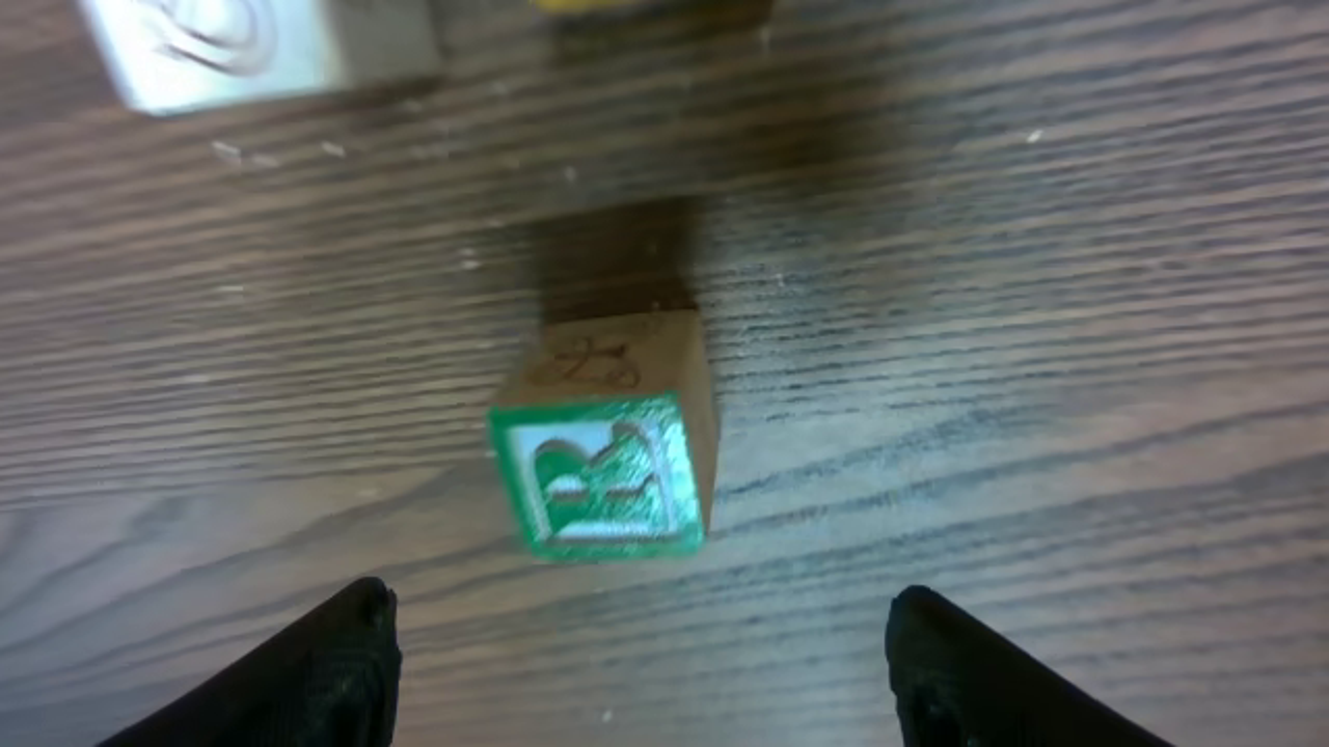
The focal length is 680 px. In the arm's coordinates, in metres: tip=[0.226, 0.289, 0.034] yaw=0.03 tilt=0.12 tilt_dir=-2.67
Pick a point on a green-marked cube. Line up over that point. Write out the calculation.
Green-marked cube: at (603, 461)
Spot straight below the gripper: (666, 556)
Gap right in the image ≈ -0.010 m
Gap up in the image ≈ 0.016 m
Image right, in the arm's axes = (cos(yaw), sin(yaw)) = (cos(0.03), sin(0.03)) = (1.000, 0.030)
Image up, in the arm's axes = (-sin(yaw), cos(yaw)) = (-0.030, 1.000)
Move = gap right × image right + gap up × image up = -0.010 × (1.000, 0.030) + 0.016 × (-0.030, 1.000) = (-0.010, 0.016) m
Target = tip + move = (0.226, 0.289) + (-0.010, 0.016) = (0.216, 0.305) m
Length of the move = √((-0.010)² + 0.016²) = 0.019 m
Lined up to begin with (within 0.02 m)? 0.019 < 0.02, so yes
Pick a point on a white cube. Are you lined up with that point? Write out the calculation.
White cube: at (219, 48)
Spot straight below the gripper: (666, 556)
Gap right in the image ≈ -0.054 m
Gap up in the image ≈ 0.072 m
Image right, in the arm's axes = (cos(yaw), sin(yaw)) = (cos(0.03), sin(0.03)) = (1.000, 0.030)
Image up, in the arm's axes = (-sin(yaw), cos(yaw)) = (-0.030, 1.000)
Move = gap right × image right + gap up × image up = -0.054 × (1.000, 0.030) + 0.072 × (-0.030, 1.000) = (-0.056, 0.070) m
Target = tip + move = (0.226, 0.289) + (-0.056, 0.070) = (0.170, 0.359) m
Length of the move = √((-0.056)² + 0.070²) = 0.090 m
Lined up (within 0.02 m)? 0.090 ≥ 0.02, so no
